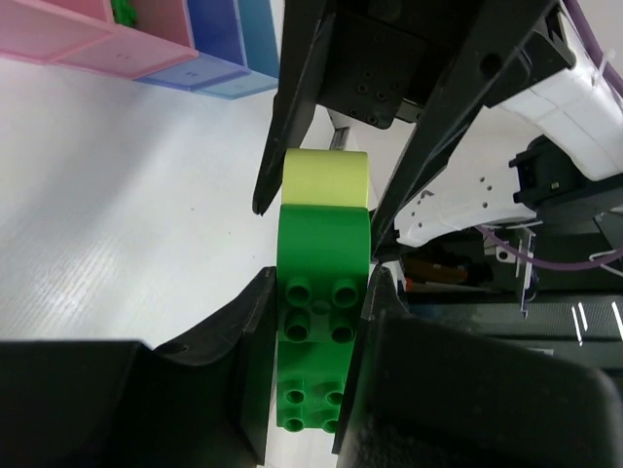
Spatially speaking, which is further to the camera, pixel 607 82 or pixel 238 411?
pixel 607 82

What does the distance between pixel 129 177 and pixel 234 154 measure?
0.518ft

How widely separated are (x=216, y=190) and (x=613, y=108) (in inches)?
14.30

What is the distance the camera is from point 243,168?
1.540ft

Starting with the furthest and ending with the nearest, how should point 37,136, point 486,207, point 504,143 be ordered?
point 504,143 > point 486,207 > point 37,136

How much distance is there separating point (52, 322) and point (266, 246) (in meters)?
0.279

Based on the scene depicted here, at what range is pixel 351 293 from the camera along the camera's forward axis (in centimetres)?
13.3

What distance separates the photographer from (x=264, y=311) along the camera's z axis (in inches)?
4.12

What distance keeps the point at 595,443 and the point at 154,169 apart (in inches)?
14.12

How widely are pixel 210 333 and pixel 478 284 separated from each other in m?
4.408

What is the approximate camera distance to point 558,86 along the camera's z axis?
10.32 inches

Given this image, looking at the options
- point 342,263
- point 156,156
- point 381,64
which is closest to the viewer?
point 342,263

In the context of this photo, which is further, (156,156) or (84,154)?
(156,156)

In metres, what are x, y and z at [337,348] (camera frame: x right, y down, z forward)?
(0.010, 0.041, 0.143)

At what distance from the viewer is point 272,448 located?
18.42 inches

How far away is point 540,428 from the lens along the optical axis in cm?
3.5

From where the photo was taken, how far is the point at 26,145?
0.807ft

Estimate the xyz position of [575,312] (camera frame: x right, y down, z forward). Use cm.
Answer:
(268.9, 76.1, 384.9)

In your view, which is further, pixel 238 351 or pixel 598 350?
pixel 598 350

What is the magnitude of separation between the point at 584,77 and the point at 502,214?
219mm

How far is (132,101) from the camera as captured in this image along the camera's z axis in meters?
0.326

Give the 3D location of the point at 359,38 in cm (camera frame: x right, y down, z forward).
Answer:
(2.1, -8.6, 16.5)

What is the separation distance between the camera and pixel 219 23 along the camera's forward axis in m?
0.356
